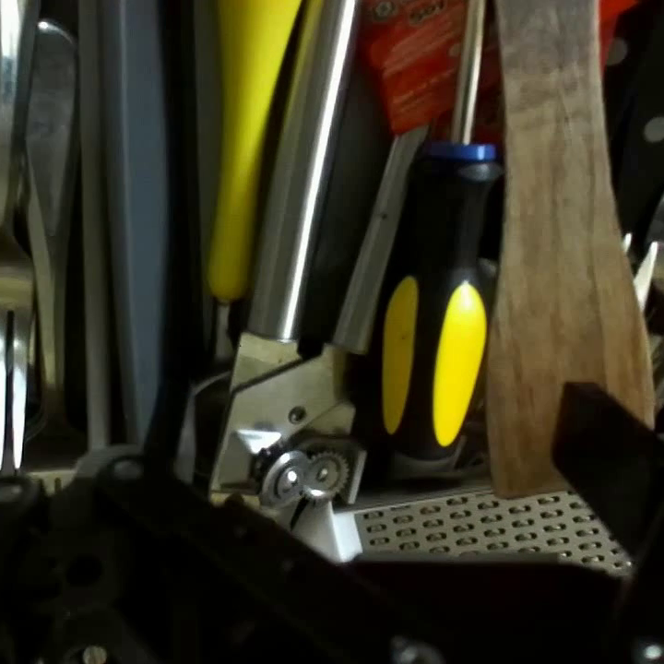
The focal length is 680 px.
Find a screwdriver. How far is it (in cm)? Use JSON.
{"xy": [434, 312], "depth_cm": 19.2}
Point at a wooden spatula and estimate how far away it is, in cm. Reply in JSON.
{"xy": [569, 330], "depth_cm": 20.0}
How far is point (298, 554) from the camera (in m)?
0.088
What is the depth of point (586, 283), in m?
0.195
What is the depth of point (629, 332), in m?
0.199
